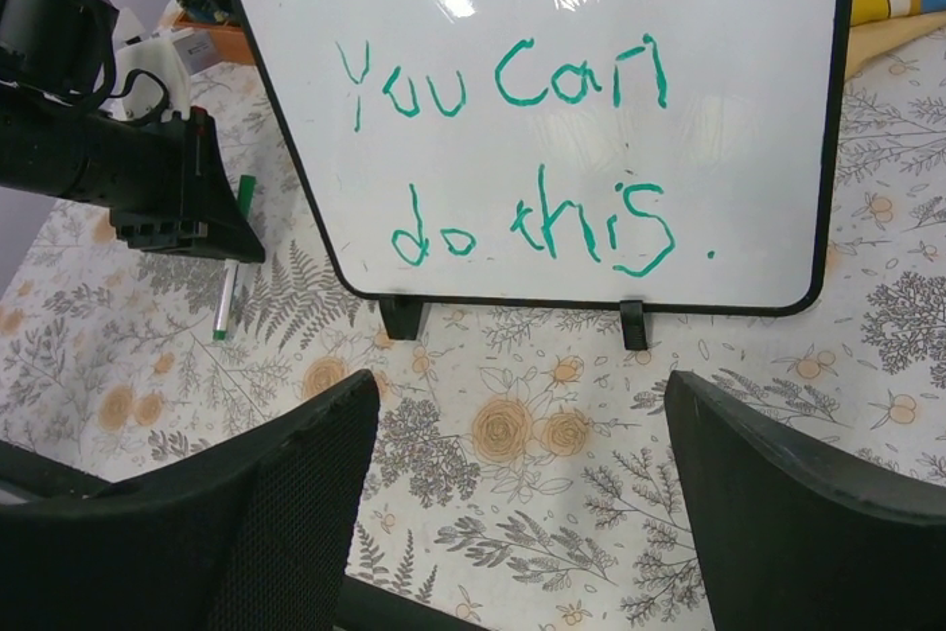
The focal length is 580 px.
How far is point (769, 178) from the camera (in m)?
0.27
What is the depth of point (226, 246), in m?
0.45
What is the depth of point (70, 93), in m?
0.33
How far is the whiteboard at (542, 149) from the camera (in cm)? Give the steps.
Physical span ≈ 29.3 cm
Edge pixels: (292, 149), (833, 149)
Apparent span = 833 - 292 = 541 px
Distance from the camera = focal length * physical span / apparent span = 580 * 29.3 / 541 = 31.4 cm
